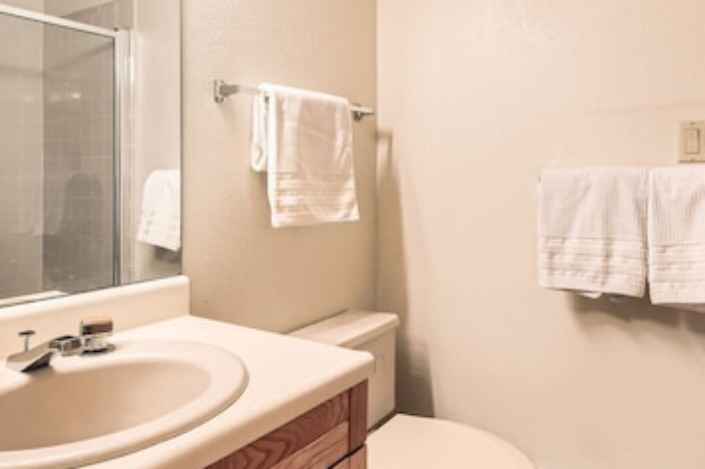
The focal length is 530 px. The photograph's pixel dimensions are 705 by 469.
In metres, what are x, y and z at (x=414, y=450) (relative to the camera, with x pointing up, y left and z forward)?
(-0.51, -0.16, 1.34)

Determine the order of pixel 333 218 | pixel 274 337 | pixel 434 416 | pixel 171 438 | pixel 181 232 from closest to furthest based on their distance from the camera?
pixel 171 438, pixel 274 337, pixel 181 232, pixel 333 218, pixel 434 416

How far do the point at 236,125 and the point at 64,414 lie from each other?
27.7 inches

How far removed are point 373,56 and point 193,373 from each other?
3.92 feet

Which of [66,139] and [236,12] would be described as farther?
[236,12]

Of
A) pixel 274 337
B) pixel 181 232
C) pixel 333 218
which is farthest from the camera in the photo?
pixel 333 218

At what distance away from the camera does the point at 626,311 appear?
1362 millimetres

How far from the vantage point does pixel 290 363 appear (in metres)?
0.89

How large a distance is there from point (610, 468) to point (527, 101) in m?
1.02

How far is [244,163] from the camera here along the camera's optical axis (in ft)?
4.46

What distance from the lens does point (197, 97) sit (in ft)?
4.07

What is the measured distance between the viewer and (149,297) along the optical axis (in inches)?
45.6

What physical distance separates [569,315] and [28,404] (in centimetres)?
122

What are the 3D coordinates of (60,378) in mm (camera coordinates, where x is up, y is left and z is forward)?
(-212, 437, 904)

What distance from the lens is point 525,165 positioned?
1475mm

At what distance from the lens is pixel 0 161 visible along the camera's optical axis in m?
0.99

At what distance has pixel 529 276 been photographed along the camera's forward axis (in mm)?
1505

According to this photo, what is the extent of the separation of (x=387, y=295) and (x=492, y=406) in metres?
0.47

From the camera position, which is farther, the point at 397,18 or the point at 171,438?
the point at 397,18

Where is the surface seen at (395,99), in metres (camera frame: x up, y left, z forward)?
(0.45, -0.15, 1.72)

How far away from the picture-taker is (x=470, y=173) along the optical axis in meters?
1.58

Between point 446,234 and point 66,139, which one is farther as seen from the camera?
point 446,234

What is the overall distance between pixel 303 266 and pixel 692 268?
1.00 metres
